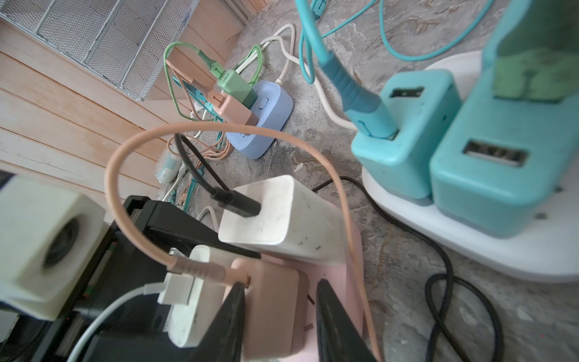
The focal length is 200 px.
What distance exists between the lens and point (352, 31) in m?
0.246

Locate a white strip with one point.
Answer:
(454,241)

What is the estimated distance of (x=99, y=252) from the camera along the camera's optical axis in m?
0.128

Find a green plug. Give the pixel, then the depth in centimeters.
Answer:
[234,85], 26.4 centimeters

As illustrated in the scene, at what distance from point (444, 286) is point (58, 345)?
0.207 meters

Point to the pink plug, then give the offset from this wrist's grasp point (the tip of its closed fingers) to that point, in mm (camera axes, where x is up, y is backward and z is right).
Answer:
(272, 316), offset (-16, -8, 0)

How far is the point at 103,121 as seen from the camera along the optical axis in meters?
0.544

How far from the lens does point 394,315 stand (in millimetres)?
118

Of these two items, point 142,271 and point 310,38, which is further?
point 142,271

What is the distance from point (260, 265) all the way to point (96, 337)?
0.292 feet

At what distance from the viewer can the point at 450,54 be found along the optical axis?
0.503 feet

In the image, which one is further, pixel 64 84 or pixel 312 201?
pixel 64 84

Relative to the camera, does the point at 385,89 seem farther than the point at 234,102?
No

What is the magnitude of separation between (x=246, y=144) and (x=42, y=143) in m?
0.572

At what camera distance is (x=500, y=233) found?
0.074 meters

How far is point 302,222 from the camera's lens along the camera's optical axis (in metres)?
0.095

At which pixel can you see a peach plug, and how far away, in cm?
(233, 109), 23.6 cm

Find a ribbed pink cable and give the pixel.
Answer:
[112,176]

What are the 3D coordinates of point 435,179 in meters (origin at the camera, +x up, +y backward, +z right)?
(-0.001, -0.067, 0.053)

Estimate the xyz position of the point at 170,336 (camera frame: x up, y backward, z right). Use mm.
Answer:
(-78, -105, -54)

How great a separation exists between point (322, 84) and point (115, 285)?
256 mm

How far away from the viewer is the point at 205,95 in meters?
0.223

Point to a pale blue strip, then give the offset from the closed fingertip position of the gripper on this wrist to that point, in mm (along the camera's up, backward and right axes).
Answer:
(269, 122), offset (114, -159, -6)
